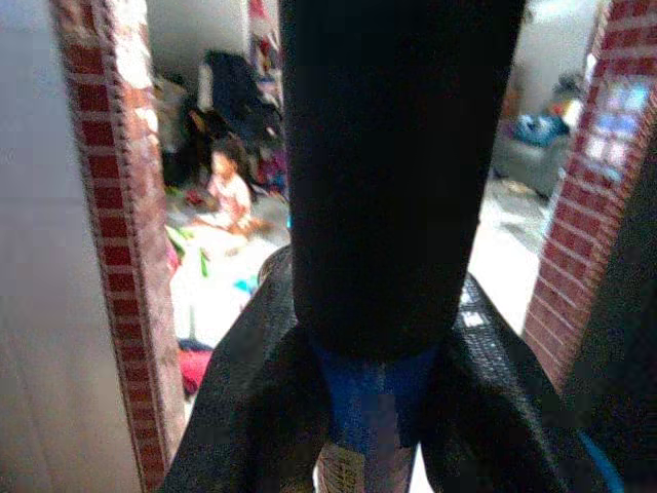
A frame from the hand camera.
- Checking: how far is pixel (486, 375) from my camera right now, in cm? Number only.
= 5.8
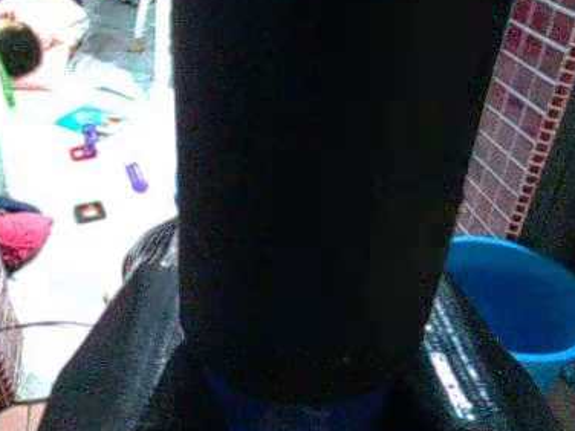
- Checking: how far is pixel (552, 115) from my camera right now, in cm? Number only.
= 91.2
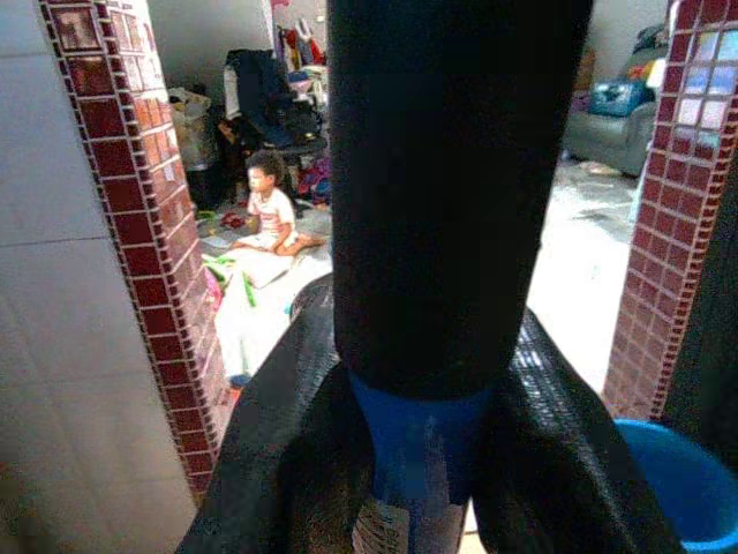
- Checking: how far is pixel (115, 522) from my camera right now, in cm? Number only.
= 86.8
